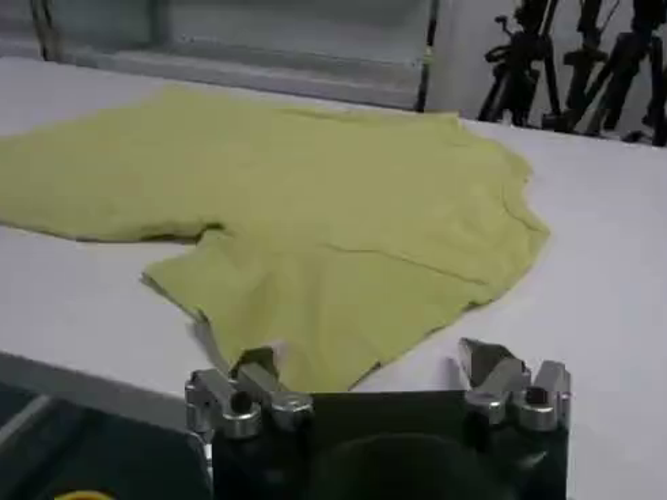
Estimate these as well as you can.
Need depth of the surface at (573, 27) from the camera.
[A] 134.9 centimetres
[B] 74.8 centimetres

A

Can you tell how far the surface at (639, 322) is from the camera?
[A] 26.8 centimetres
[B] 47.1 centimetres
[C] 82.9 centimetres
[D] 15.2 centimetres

A

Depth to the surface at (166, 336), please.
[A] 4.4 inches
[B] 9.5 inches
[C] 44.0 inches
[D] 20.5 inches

B

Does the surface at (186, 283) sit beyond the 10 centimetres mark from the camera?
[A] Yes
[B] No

A

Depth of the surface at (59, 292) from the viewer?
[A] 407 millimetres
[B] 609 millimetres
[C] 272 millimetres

C

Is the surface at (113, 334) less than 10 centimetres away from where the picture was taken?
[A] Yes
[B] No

B

